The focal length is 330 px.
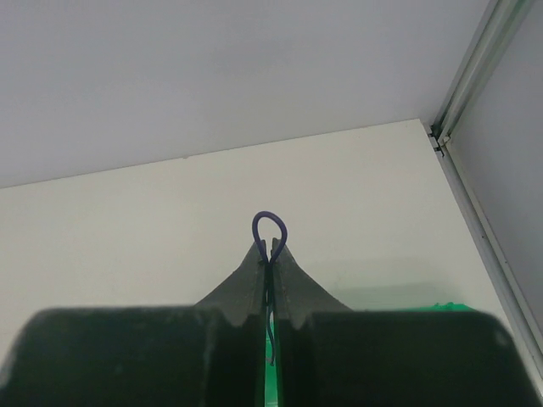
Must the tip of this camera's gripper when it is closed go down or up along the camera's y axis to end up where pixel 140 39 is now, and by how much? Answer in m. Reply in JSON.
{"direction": "up", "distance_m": 0.212}

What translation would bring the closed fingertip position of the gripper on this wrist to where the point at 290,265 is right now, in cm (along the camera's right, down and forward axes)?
(0.7, 0.2, -3.9)

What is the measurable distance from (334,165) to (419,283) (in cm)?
21.5

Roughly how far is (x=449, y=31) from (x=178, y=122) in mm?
389

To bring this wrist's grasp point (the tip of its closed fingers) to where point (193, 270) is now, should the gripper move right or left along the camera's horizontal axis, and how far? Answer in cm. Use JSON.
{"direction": "left", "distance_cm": 11.2}

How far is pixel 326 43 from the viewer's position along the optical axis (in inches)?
16.25

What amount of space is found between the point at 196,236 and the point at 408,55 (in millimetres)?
392

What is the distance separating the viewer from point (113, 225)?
1.716 feet

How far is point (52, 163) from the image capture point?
21.47 inches

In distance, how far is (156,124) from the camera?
0.499 metres

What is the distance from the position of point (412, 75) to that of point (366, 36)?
0.359 ft

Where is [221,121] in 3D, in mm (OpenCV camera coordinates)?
(-78, -133, 509)

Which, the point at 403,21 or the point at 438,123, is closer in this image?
the point at 403,21

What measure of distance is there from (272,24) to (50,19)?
0.239m

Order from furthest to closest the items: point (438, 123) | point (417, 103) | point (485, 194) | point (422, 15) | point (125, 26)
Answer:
point (438, 123)
point (417, 103)
point (485, 194)
point (422, 15)
point (125, 26)

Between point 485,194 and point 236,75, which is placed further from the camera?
point 485,194

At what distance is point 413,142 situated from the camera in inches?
21.00

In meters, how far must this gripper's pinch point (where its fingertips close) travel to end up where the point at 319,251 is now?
0.325

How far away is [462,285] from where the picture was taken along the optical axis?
1.385ft

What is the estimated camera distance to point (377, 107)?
1.710 feet

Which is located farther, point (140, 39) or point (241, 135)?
point (241, 135)

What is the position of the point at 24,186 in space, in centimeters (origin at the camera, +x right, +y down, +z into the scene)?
(-44.2, -3.8, 58.3)

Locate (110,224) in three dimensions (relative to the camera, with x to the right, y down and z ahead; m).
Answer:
(-0.258, 0.026, 0.525)

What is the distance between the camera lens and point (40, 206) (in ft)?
1.833

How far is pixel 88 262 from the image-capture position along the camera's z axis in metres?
0.498

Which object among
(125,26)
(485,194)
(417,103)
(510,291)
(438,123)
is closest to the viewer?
(125,26)

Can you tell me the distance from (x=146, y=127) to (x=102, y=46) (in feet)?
0.451
